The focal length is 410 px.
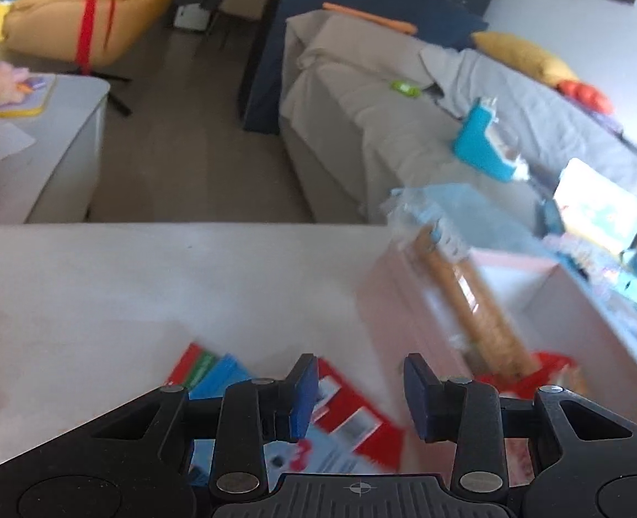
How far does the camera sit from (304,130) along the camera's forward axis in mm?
1382

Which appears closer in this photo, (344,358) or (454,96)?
(344,358)

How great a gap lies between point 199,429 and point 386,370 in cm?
18.9

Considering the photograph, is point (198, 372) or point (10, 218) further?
point (10, 218)

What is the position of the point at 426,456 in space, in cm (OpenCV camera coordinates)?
(5.7, 10.9, 20.2)

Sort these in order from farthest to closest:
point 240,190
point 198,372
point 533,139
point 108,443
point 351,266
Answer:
point 240,190
point 533,139
point 351,266
point 198,372
point 108,443

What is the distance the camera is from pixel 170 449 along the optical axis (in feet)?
0.241

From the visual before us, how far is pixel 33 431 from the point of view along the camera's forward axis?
0.514 feet

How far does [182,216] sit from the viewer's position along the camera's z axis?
1.203m

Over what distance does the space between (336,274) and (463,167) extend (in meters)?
0.708

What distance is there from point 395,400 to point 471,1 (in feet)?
6.808

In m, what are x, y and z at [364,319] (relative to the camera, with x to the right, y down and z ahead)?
(0.033, 0.044, 0.295)

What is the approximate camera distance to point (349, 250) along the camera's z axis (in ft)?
1.194

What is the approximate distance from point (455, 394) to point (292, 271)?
0.232 metres

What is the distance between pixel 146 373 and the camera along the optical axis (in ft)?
0.690

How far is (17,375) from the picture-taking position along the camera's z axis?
6.87 inches

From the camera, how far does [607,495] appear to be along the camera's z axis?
0.153ft

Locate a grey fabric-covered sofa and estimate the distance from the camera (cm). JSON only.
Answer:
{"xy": [384, 131], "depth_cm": 98.0}
